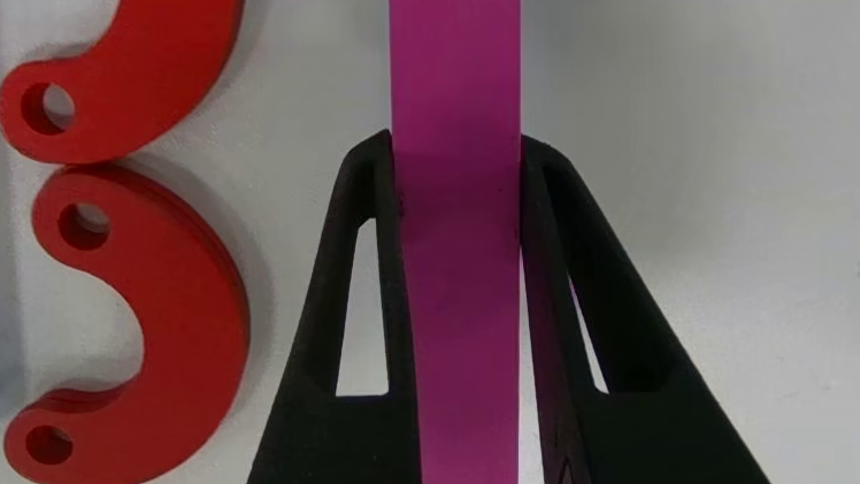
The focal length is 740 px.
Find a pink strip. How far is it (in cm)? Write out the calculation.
Location: (453, 69)
Edges: (394, 153), (520, 150)
Apparent span = √((520 - 394)² + (153 - 150)²) = 126 px
Real span ≈ 1.9 cm
Depth = focal length · real span / apparent span = 740 · 1.9 / 126 = 11.2 cm
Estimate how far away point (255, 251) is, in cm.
15.1
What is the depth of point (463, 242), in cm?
11.7
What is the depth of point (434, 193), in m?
0.115
